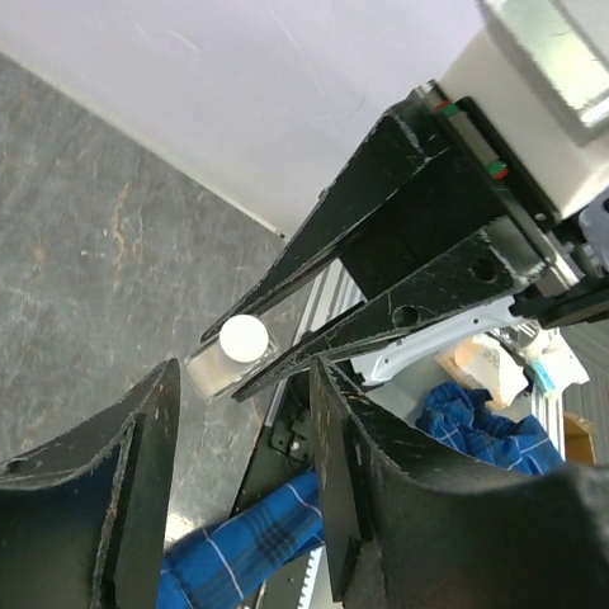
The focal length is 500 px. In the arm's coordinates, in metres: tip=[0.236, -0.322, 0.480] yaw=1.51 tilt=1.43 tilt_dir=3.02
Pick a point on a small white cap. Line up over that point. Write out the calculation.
Small white cap: pixel (245, 335)
Going straight down, the gripper lands at: (63, 535)
Gap right in the image: about 0.001 m
Gap up in the image: about 0.013 m
Image right, in the arm's axes = (cos(yaw), sin(yaw)) = (cos(1.51), sin(1.51)) = (0.061, 0.998)
Image up, in the arm's axes = (-sin(yaw), cos(yaw)) = (-0.998, 0.061)
Move = gap right * image right + gap up * image up = 0.001 * (0.061, 0.998) + 0.013 * (-0.998, 0.061) = (-0.013, 0.002) m
Goal = tip + move = (0.236, -0.322) + (-0.013, 0.002) = (0.223, -0.320) m
Length of the move = sqrt((-0.013)^2 + 0.002^2) = 0.013 m
Already lined up (within 0.02 m)? 0.013 < 0.02, so yes
